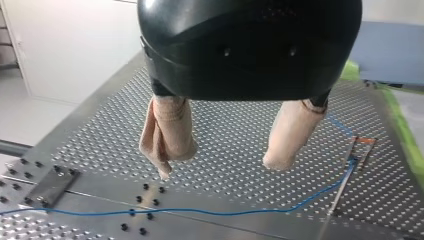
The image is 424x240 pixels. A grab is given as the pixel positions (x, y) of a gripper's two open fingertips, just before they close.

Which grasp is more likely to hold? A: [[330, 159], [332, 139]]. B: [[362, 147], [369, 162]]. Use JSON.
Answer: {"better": "B", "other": "misses"}

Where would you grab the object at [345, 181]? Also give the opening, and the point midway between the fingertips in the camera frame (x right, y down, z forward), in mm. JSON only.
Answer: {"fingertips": [[338, 147], [378, 161]], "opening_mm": 59, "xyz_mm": [221, 39, 474]}

